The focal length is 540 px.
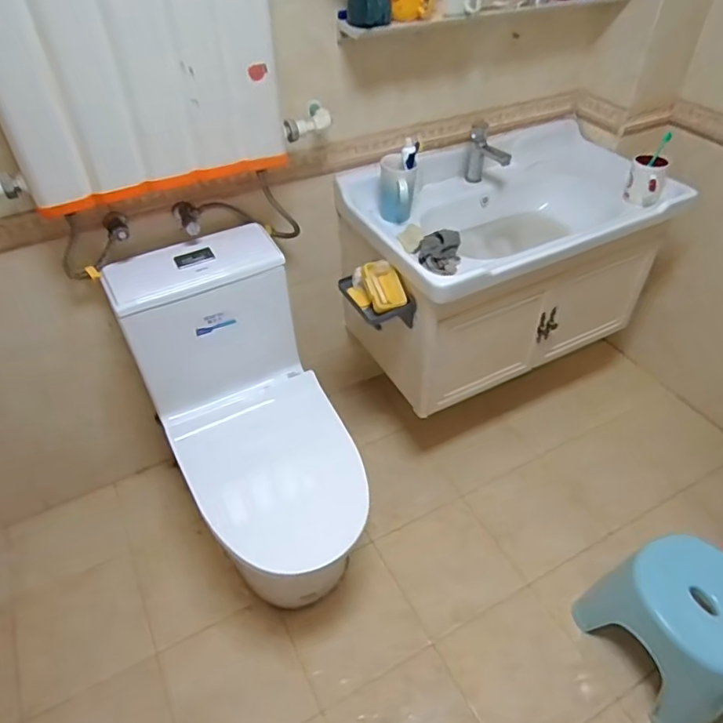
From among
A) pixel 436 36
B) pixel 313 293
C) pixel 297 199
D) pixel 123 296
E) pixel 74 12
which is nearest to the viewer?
pixel 74 12

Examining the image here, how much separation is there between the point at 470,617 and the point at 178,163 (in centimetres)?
120.7

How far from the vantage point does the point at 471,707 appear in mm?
1186

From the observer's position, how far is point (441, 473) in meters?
1.60

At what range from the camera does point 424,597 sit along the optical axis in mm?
1349

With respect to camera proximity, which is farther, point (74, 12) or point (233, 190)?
point (233, 190)

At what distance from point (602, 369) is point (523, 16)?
3.662 ft

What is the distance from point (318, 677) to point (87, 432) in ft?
2.82

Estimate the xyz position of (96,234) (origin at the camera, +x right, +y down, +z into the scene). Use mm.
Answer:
(-540, -260, 1108)

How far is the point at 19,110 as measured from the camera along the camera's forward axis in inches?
34.11

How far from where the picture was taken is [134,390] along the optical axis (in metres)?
1.46

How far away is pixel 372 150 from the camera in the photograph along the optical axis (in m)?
1.36

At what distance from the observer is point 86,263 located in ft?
3.65

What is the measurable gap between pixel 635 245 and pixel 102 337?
136.2cm

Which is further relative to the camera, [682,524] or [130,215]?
[682,524]

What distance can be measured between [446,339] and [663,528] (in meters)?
0.84

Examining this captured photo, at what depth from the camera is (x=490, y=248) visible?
4.654 feet

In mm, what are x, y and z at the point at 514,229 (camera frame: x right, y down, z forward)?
(398, -343, 1408)

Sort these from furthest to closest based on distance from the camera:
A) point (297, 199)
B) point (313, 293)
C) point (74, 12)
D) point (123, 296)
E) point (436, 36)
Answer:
point (313, 293) → point (297, 199) → point (436, 36) → point (123, 296) → point (74, 12)

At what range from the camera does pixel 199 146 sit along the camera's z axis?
1034 millimetres

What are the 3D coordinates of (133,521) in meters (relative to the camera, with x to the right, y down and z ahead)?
(-0.620, 0.434, 1.478)

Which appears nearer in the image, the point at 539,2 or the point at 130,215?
the point at 130,215

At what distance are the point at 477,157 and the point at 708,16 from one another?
0.70 metres
